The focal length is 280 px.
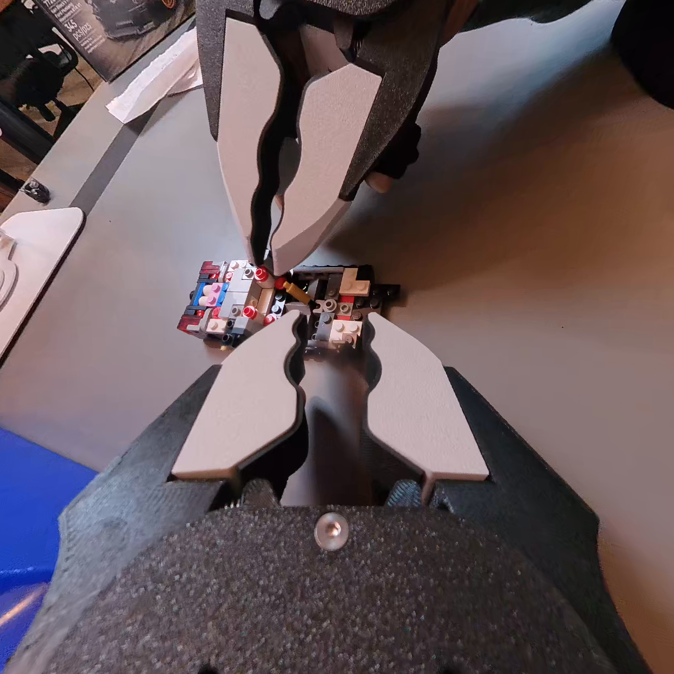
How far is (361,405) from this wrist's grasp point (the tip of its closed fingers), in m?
0.046

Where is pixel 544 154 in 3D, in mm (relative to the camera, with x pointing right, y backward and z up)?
(117, -160, 103)

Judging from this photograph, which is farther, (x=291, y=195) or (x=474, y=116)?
(x=474, y=116)

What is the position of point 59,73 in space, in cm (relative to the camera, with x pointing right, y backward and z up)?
(-174.5, -177.6, 165.7)

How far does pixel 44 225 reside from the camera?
12.30 inches

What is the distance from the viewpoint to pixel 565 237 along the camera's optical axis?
0.140m

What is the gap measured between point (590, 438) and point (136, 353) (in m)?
0.262

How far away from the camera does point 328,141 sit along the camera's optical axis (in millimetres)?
112

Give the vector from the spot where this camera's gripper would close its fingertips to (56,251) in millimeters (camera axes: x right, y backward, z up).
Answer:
(-280, -140, 76)

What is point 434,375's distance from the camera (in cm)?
9.0

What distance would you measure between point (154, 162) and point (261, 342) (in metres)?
0.313

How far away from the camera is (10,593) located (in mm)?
76

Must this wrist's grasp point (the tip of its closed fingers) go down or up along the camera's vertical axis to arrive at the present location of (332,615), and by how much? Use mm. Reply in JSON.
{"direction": "down", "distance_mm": 49}

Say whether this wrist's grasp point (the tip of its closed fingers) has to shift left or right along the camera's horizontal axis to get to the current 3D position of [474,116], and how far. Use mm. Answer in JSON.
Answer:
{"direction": "right", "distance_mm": 91}

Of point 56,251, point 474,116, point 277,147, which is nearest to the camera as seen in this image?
point 277,147

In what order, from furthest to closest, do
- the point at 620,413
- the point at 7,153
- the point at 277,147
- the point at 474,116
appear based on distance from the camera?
the point at 7,153 > the point at 474,116 > the point at 277,147 > the point at 620,413

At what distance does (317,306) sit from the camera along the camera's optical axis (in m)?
0.159

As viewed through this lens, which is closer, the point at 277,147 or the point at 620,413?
the point at 620,413

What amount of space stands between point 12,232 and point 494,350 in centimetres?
51.0

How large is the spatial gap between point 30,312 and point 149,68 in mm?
363

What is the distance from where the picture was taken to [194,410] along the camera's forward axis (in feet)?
0.248

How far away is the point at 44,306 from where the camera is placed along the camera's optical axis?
0.856 ft

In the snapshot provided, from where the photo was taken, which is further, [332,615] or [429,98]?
[429,98]

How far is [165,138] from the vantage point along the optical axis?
308mm

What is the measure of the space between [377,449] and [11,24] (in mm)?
2115

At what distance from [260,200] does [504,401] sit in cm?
14.5

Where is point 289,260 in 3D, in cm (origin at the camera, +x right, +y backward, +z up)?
(-2.4, -14.4, 3.9)
